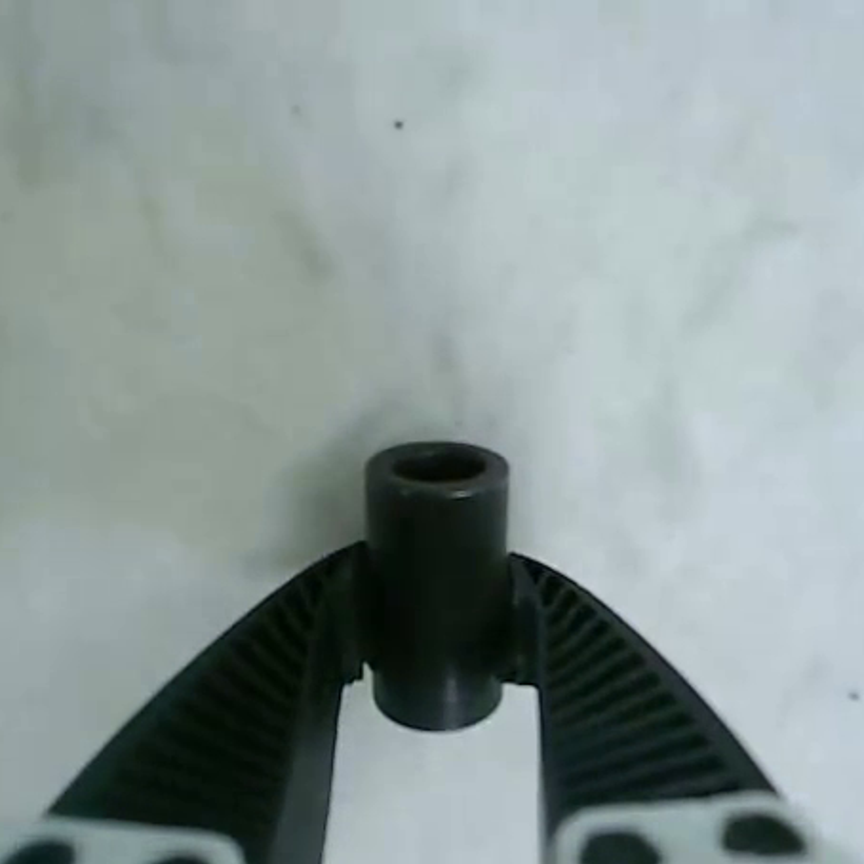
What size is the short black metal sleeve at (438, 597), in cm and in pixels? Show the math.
True span ≈ 4.3 cm
Opposite edges: (436, 443), (440, 729)
Span in pixels = sqrt((440 - 436)^2 + (729 - 443)^2) = 286 px
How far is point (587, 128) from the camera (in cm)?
12.1
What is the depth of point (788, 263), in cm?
12.6
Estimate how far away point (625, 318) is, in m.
0.130
